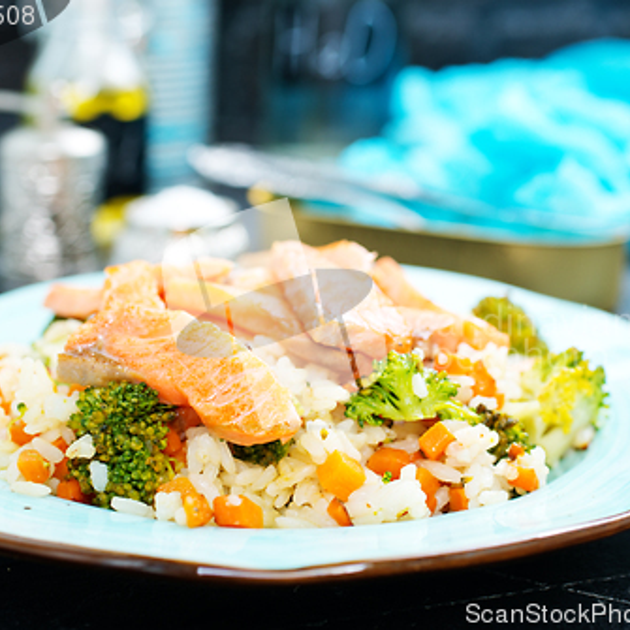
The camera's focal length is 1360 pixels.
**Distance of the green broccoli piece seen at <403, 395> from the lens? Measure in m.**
0.415

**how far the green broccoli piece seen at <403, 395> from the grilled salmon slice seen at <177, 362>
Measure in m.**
0.069

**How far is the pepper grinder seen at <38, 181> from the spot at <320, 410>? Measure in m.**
0.346

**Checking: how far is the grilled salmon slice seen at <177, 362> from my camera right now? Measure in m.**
0.405

